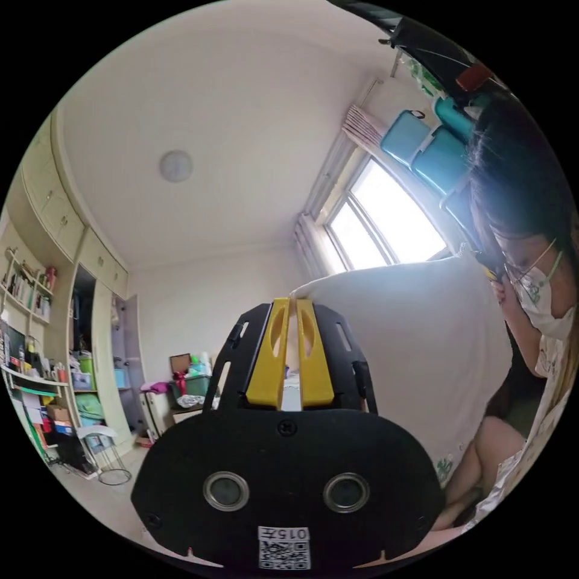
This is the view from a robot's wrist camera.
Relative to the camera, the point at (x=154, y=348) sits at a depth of 248.6 cm.
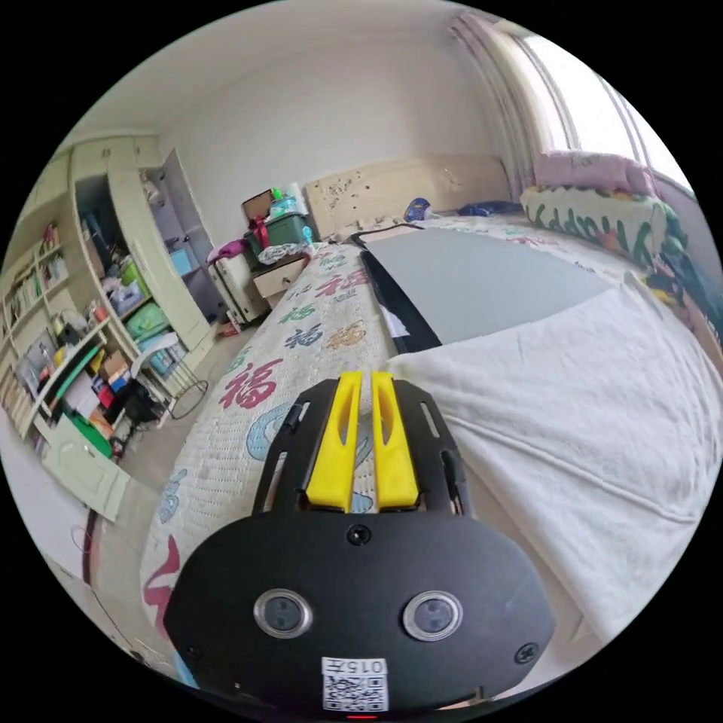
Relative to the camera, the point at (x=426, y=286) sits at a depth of 48.7 cm.
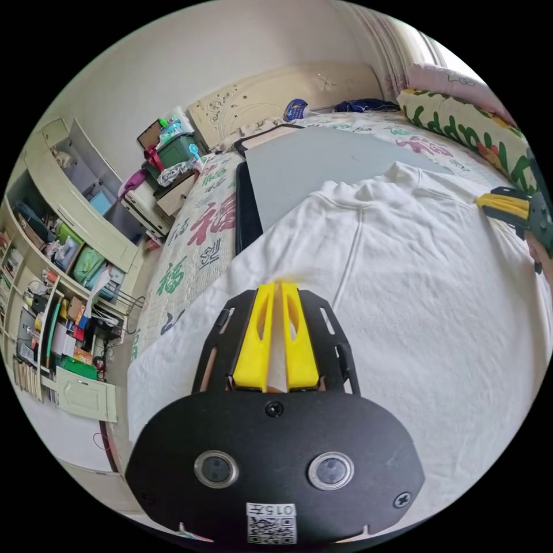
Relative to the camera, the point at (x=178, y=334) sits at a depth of 29.7 cm.
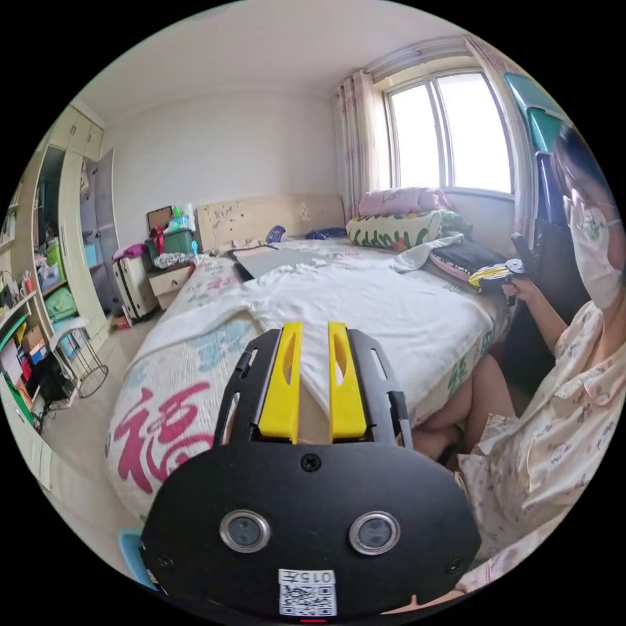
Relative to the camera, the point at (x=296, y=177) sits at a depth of 250.5 cm.
